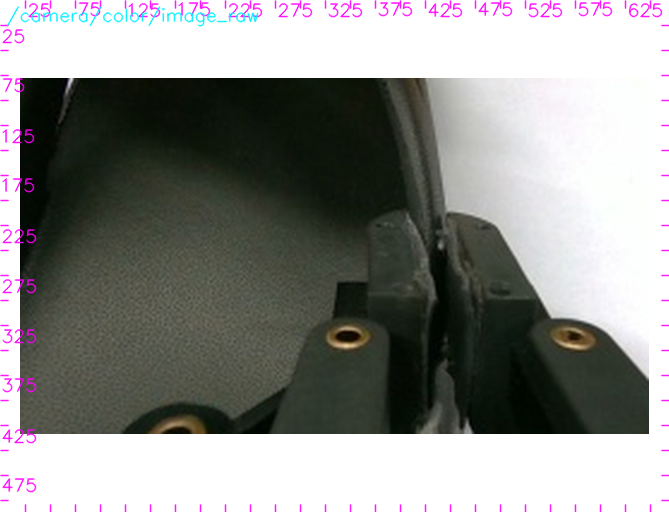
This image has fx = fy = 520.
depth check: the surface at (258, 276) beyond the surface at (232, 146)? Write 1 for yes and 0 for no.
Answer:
0
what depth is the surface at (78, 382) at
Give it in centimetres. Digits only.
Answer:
13.1
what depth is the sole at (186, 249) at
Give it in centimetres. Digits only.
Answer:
14.8
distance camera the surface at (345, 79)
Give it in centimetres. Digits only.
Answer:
16.3
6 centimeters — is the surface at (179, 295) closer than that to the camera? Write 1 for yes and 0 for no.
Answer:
0
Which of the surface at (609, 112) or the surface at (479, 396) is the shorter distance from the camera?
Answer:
surface at (479, 396)
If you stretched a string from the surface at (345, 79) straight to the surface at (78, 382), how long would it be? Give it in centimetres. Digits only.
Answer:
11.1
